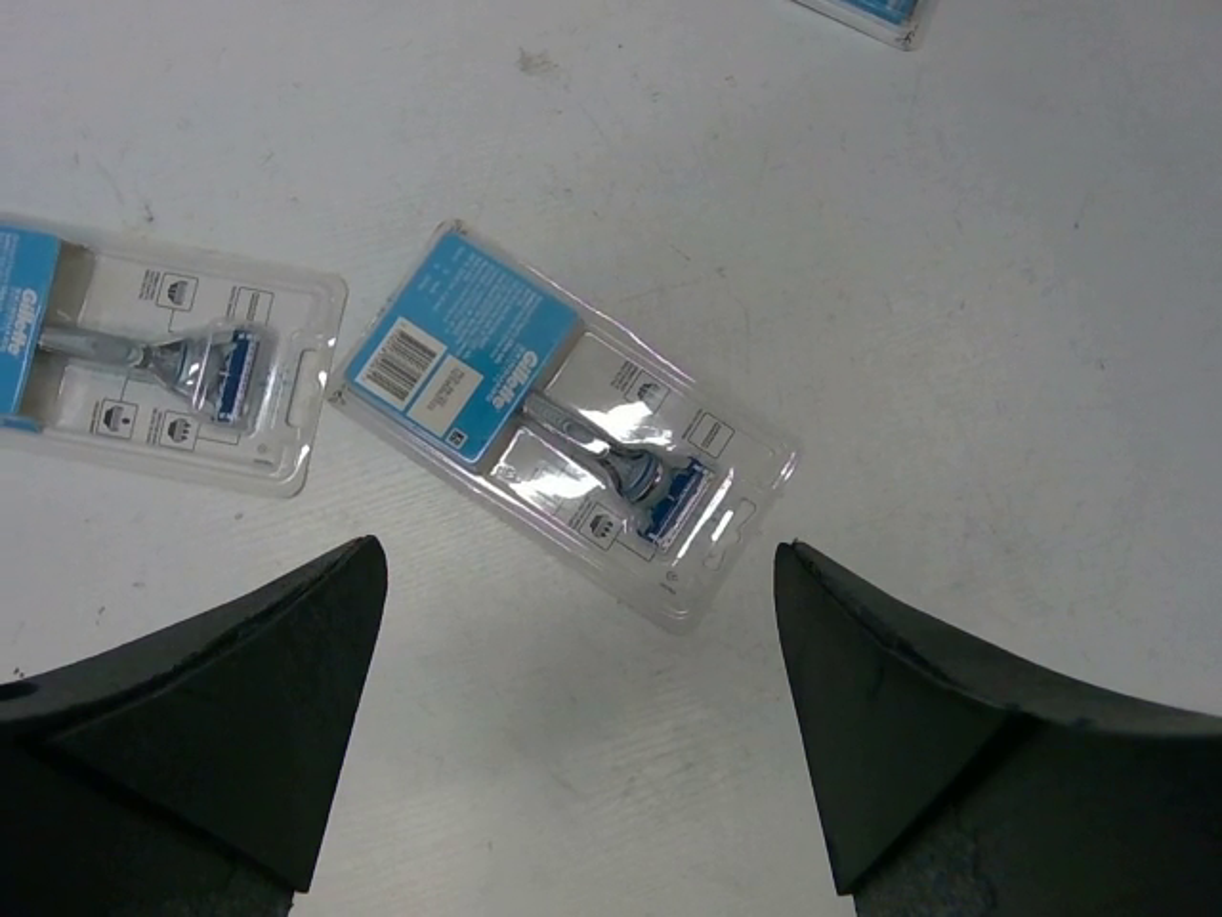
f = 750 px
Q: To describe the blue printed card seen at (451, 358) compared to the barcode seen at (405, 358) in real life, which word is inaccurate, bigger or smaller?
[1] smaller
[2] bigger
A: 1
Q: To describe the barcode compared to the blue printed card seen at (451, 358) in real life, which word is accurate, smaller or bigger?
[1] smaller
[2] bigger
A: 1
